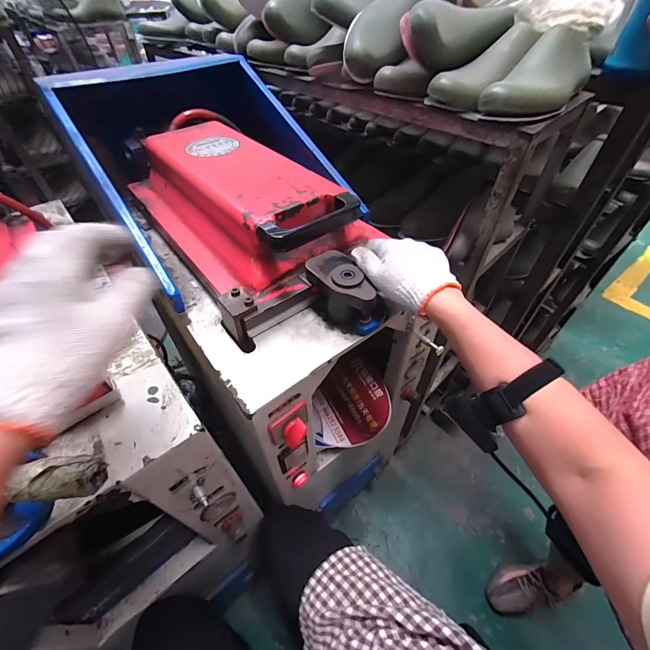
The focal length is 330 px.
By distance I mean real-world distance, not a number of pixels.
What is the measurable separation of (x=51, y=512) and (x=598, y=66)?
0.978 meters

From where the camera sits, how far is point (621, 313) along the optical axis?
174.9 cm

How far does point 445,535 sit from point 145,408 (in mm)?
1077

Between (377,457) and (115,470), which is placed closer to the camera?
(115,470)

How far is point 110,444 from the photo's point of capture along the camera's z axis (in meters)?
0.365

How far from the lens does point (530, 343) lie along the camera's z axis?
1.304 m

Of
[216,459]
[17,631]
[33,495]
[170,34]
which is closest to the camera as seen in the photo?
[17,631]

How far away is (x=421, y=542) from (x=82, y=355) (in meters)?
1.181

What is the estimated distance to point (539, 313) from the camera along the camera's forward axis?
3.975 ft

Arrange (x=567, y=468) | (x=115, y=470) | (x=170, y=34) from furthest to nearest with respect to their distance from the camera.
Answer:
1. (x=170, y=34)
2. (x=115, y=470)
3. (x=567, y=468)

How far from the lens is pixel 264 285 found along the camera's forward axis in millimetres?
461

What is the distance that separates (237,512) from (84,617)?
0.869 ft

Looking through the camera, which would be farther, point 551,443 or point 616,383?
point 616,383

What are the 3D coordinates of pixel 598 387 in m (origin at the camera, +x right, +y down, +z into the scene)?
(0.528, 0.120, 0.635)

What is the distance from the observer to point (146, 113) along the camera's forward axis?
0.683 m

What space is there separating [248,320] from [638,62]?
706 mm

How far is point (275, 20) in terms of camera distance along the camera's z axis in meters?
0.674

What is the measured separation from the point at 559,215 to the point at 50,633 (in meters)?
1.147

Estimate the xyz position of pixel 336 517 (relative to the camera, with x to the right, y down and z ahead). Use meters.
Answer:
(0.037, 0.624, 1.068)

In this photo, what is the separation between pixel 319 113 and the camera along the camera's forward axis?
113.7 centimetres

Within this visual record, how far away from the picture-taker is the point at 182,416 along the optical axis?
1.265ft

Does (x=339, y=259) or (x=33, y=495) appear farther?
(x=339, y=259)

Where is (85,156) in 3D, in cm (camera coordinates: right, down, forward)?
(-39.2, -27.7, 53.9)
